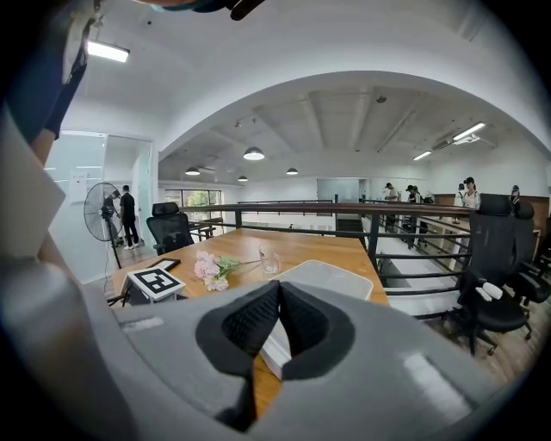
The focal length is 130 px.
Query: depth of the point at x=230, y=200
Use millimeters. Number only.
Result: 6768
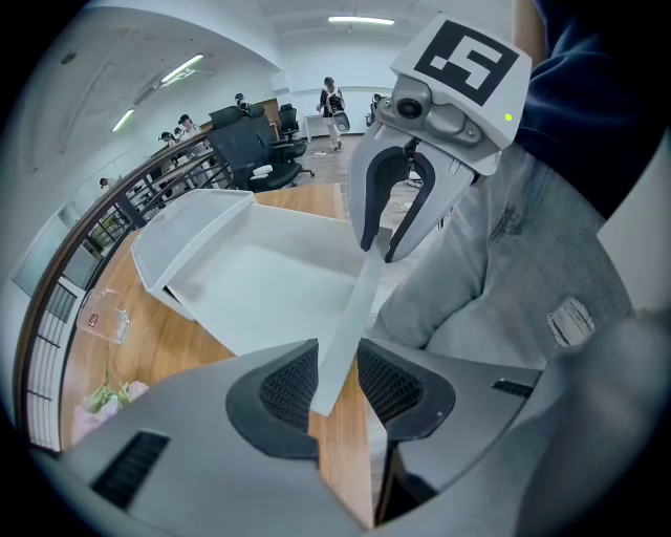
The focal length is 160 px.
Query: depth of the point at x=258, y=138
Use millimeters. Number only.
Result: 1381
